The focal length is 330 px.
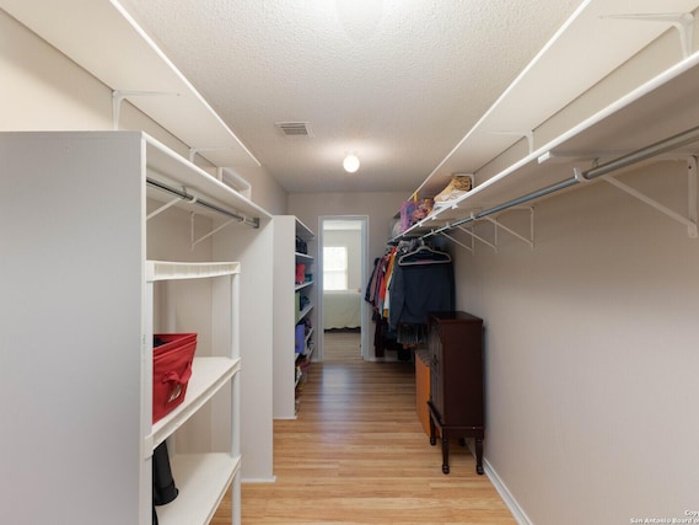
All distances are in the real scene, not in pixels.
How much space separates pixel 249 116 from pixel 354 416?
8.44 ft

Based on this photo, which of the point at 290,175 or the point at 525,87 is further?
the point at 290,175

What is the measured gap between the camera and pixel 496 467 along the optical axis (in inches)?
82.5

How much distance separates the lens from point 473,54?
4.95 feet

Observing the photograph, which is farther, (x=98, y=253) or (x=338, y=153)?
(x=338, y=153)

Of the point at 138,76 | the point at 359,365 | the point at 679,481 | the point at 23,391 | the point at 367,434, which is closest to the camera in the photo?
the point at 23,391

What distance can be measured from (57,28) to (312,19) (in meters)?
0.81

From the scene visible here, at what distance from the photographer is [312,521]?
1.77 metres

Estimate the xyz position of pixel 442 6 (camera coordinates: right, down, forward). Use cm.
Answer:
(34, -93, 121)

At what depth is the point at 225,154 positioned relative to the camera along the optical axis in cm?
191

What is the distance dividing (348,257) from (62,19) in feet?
23.5

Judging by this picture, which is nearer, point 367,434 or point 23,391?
point 23,391

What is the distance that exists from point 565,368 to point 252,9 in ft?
6.15

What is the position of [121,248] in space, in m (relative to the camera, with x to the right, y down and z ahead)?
(-0.54, -0.03, 0.77)

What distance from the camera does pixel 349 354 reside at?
16.5 ft

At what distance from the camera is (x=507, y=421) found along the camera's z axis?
195 centimetres

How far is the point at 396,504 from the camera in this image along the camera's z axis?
190 cm

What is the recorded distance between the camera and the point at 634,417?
1.08 metres

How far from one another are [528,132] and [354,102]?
945 mm

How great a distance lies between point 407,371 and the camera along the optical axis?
4.22m

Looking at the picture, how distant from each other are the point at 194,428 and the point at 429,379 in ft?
5.48

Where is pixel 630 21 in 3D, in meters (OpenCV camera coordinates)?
(0.75, -0.64, 0.90)

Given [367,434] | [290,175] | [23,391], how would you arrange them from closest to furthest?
[23,391]
[367,434]
[290,175]
